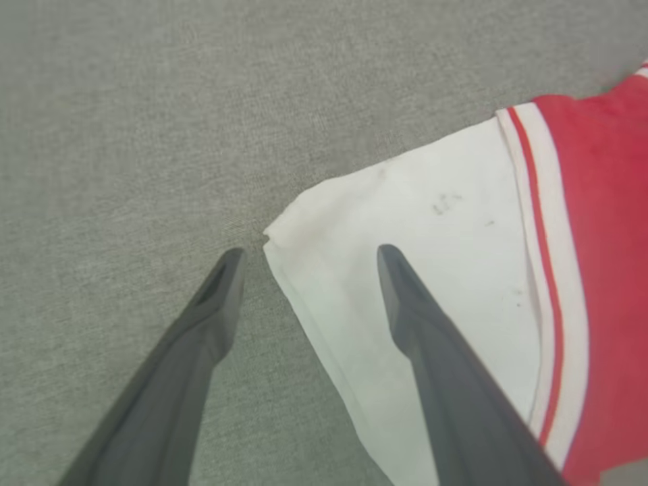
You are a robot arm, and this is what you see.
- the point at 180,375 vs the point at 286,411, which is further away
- The point at 286,411
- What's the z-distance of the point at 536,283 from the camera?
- Roughly 5 in
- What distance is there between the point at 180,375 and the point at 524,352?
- Roughly 5 in
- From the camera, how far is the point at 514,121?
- Roughly 6 in
